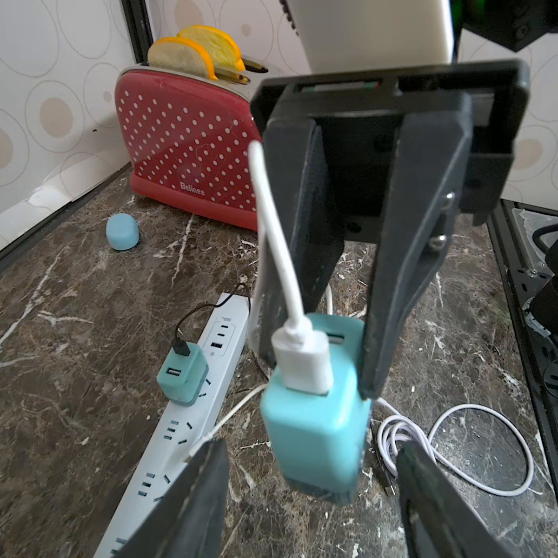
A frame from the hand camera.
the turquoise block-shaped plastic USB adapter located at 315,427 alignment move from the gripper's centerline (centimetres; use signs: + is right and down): 0.1, -2.1
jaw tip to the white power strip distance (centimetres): 24.2
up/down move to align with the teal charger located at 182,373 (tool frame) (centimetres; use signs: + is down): 10.5
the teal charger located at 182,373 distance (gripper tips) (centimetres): 21.3
